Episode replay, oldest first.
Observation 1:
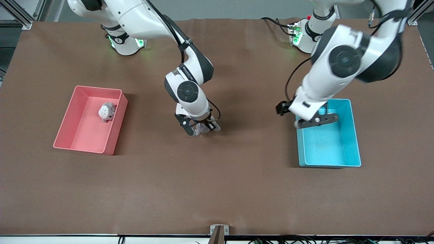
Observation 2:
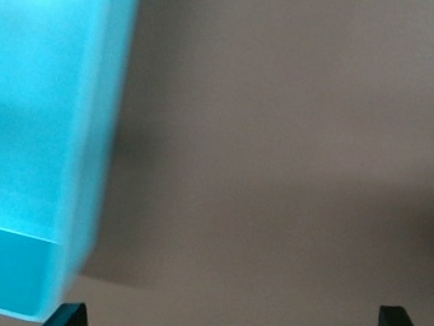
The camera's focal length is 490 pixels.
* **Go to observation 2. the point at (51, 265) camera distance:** 44.7 centimetres
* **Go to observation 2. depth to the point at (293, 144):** 42.7 centimetres
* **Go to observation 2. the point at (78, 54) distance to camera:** 42.6 centimetres
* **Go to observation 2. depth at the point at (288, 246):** 45.4 centimetres
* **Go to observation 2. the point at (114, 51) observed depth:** 37.9 centimetres
